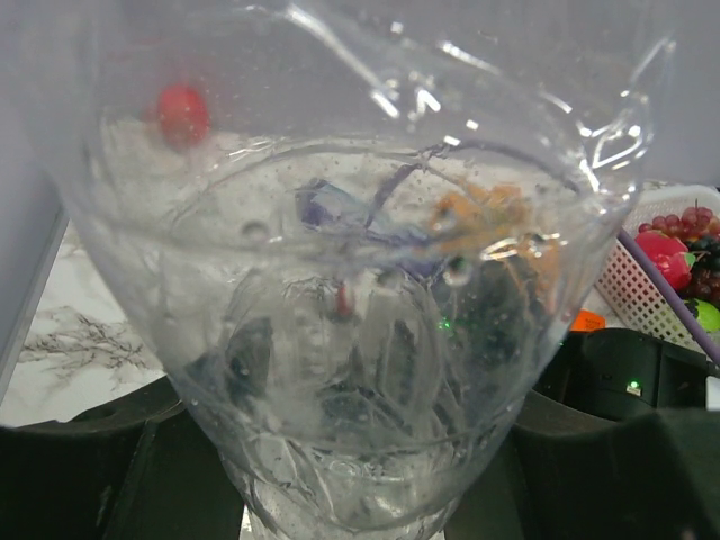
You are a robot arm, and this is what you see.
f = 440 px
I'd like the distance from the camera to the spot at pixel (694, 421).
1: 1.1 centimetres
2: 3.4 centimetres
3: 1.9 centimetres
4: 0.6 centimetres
2
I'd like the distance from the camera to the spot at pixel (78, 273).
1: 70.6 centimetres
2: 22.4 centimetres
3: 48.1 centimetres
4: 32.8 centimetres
3
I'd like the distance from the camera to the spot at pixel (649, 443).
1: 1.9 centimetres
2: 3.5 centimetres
2
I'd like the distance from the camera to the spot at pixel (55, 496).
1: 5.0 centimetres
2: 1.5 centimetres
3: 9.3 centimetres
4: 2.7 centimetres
1
